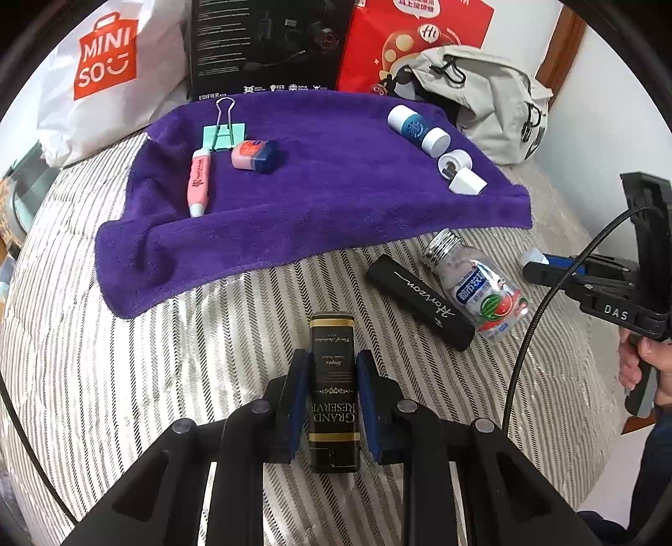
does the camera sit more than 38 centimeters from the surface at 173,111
no
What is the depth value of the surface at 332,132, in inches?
Its depth is about 9.6 inches.
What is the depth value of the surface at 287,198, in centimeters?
Roughly 18.1 centimeters from the viewpoint.
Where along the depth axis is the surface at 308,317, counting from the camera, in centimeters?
Close to 14.5 centimeters.
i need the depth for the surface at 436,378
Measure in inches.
The depth is 5.4 inches.
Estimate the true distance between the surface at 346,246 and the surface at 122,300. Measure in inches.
Just about 5.7 inches.
